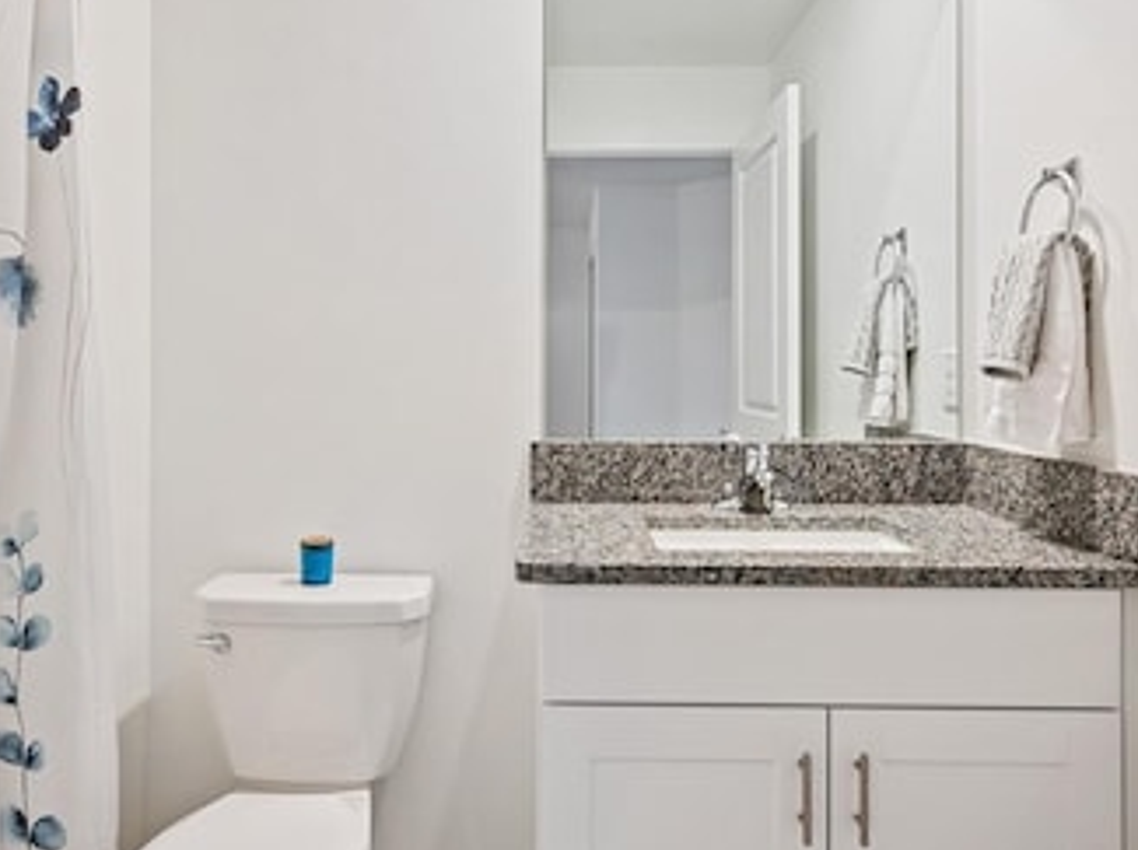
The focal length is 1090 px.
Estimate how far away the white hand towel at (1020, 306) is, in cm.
166.2
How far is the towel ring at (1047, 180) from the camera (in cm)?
169.1
